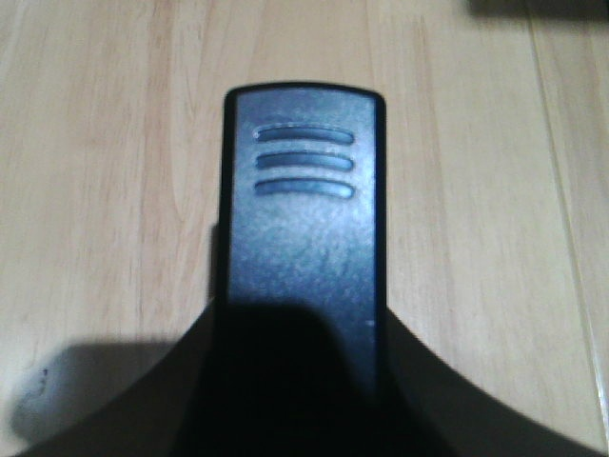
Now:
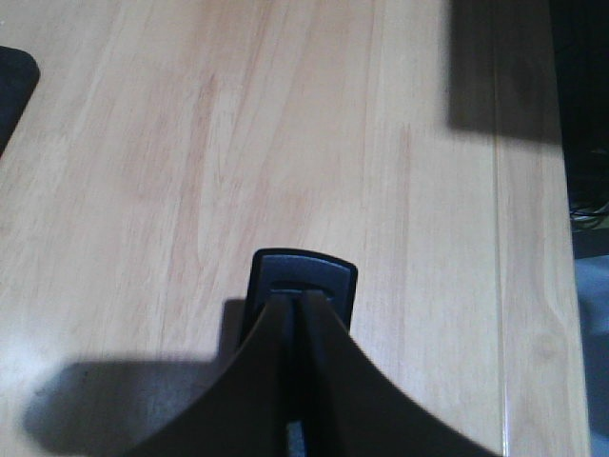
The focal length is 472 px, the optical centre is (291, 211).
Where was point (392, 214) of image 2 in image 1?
[416, 127]
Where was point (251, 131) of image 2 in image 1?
[225, 46]
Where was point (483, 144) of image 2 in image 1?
[517, 29]
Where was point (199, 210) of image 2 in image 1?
[170, 150]
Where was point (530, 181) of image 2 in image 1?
[581, 68]
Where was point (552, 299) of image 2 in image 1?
out of view
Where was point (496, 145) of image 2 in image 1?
[532, 29]
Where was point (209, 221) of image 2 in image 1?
[185, 161]
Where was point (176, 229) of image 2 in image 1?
[144, 177]
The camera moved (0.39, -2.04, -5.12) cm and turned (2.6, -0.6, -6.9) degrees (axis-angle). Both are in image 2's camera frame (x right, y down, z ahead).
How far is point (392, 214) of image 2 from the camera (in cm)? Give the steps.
In image 1: (416, 127)
Lens distortion: small
With the camera's turn undone = (416, 127) rotated by (-2.6, 0.6, 6.9) degrees = (428, 164)
Shift in y = 164 - 214 = -50 px
Pixels from centre = 164 - 211 = -47 px
Depth = (focal length * move down - pixels from centre * move ahead) / shift = (472 * (-2.04) - (-47) * (-5.12)) / (-50) = (-962.88 - 240.64) / (-50) = -1203.52 / (-50) = 24.1 cm
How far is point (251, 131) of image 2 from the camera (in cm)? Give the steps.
In image 1: (225, 46)
Lens distortion: small
With the camera's turn undone = (225, 46) rotated by (-2.6, 0.6, 6.9) degrees = (250, 64)
Shift in y = 64 - 131 = -67 px
Pixels from centre = 64 - 211 = -147 px
Depth = (focal length * move down - pixels from centre * move ahead) / shift = (472 * (-2.04) - (-147) * (-5.12)) / (-67) = (-962.88 - 752.64) / (-67) = -1715.52 / (-67) = 25.6 cm
